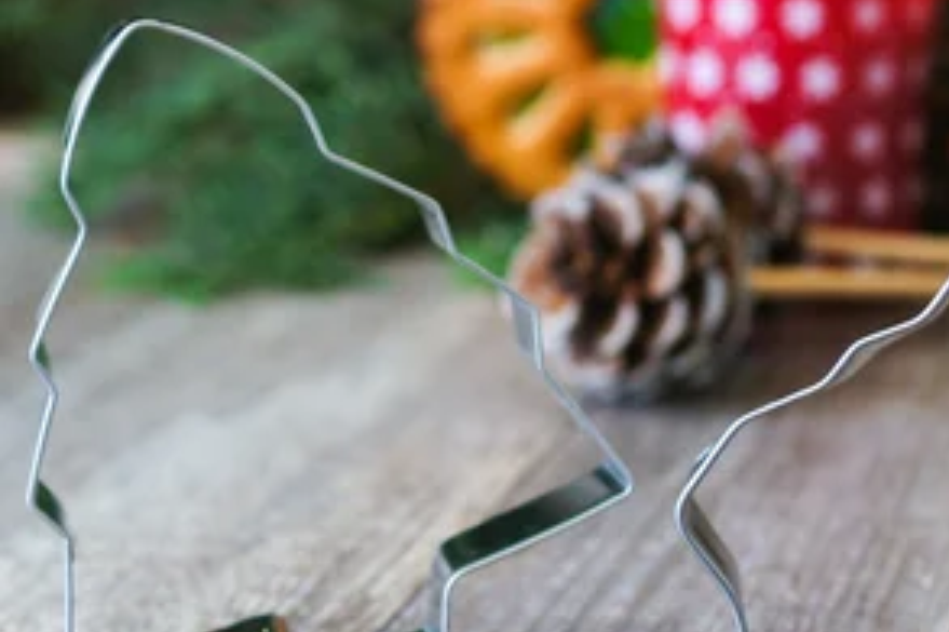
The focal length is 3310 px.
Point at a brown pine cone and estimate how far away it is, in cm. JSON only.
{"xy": [636, 277], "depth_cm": 48.7}
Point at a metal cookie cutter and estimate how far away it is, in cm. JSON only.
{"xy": [280, 630], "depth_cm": 39.2}
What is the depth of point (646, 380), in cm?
48.1
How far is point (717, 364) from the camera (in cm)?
49.1
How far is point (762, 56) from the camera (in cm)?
54.8
